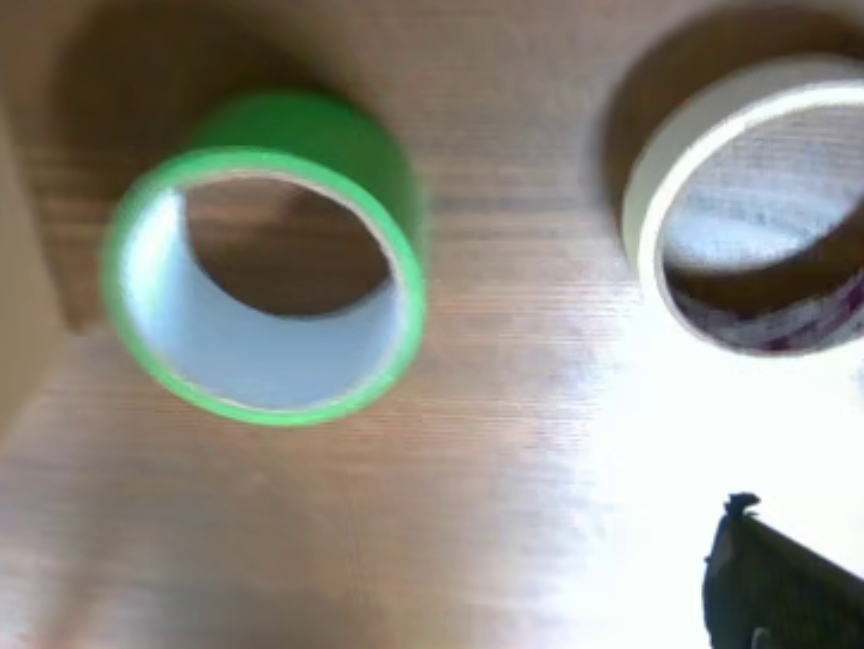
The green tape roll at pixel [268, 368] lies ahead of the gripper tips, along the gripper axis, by 14.1 cm.
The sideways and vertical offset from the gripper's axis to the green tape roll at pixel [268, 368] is 2.3 cm to the left and 6.2 cm down.
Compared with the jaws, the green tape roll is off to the left.
